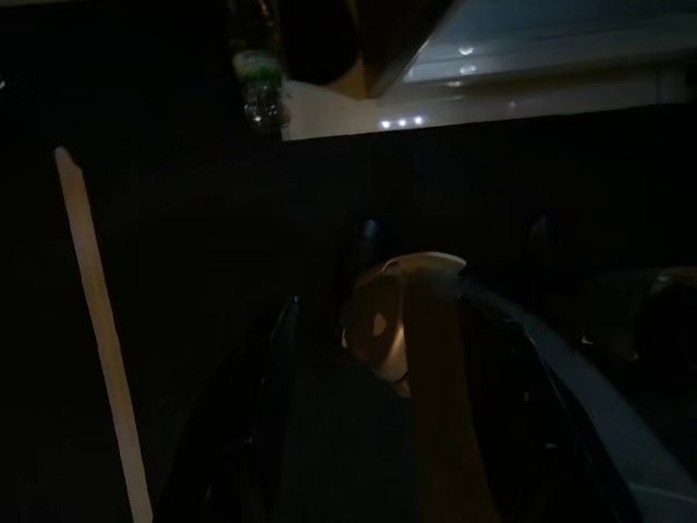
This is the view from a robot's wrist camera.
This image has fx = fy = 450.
How much distance lies between pixel (120, 238) and pixel (72, 371), point to point? (in m)
0.23 meters

Report the depth value at pixel (325, 168). (in m)
0.66 meters

depth from camera for pixel (46, 315)
(in m)
0.67 meters

Guess how far pixel (460, 128) is from the lens. (in m)
0.66 meters

ok so pixel (207, 498) and pixel (120, 238), which one is further away from the camera in this shot
pixel (120, 238)

Give me the range from the camera to pixel (72, 371). (in m)
0.69 meters

What's the range from the camera to pixel (47, 122)? (in m)
0.62 meters

